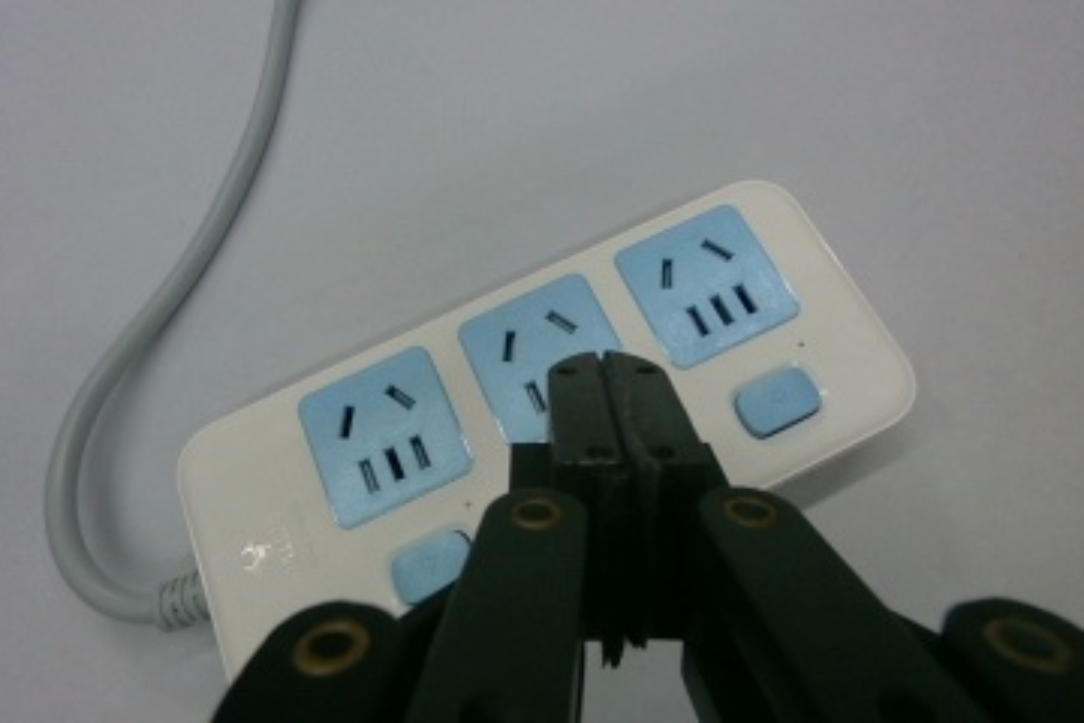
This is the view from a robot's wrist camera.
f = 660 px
In this image, the depth of the blue switch at pixel column 781, row 399 is roughly 6in.
